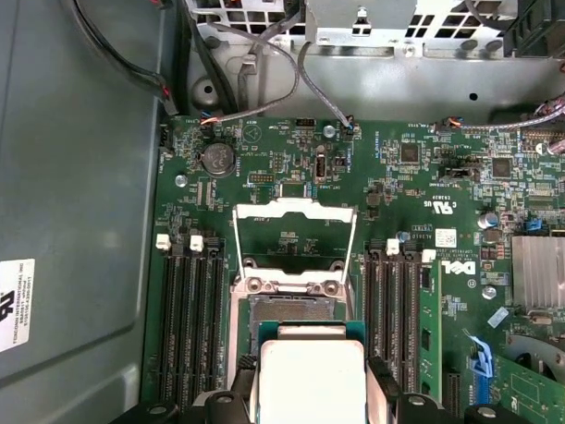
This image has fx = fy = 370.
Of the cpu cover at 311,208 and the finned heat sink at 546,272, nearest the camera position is the cpu cover.
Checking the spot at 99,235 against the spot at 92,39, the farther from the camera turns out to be the spot at 99,235.
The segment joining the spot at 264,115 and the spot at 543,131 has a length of 0.181 m.
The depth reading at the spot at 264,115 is 0.256 m.
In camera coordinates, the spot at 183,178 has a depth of 0.236 m.
